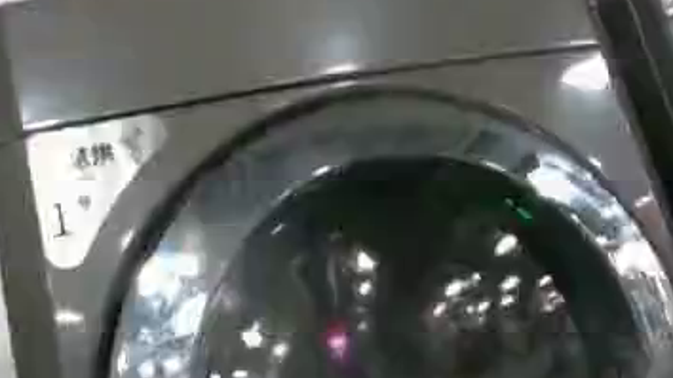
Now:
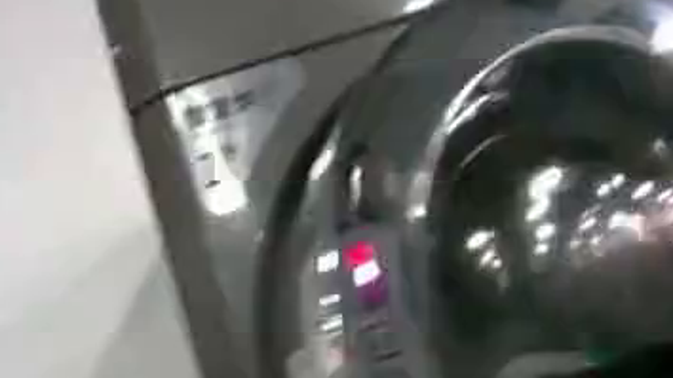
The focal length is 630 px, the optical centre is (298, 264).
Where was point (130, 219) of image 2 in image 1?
hidden
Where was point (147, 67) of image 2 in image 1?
[8, 108]
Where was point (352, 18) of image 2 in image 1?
[226, 81]
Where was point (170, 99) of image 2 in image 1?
[27, 143]
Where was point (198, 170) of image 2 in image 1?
[48, 218]
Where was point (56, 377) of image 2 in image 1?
out of view
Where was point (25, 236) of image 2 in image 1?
out of view
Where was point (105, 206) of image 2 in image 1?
out of view
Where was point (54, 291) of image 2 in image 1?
out of view
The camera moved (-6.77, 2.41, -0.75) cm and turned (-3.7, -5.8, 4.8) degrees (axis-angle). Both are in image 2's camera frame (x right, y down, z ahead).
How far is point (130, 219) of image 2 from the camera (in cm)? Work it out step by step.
Same point in image 1: hidden, so can't triangulate
Estimated depth ~ 112.0 cm
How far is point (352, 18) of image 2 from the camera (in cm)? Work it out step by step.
Same point in image 1: (226, 81)
Lens distortion: small
With the camera's turn undone = (226, 81) rotated by (3.7, 5.8, -4.8) degrees = (272, 42)
Parallax in x = 272 - 352 = -80 px
Pixels from centre = 272 - 298 = -26 px
Depth = (focal length * move right - pixels from centre * move ahead) / parallax = (630 * (-6.77) - (-26) * (-0.75)) / (-80) = (-4265.1 - 19.5) / (-80) = -4284.6 / (-80) = 53.6 cm
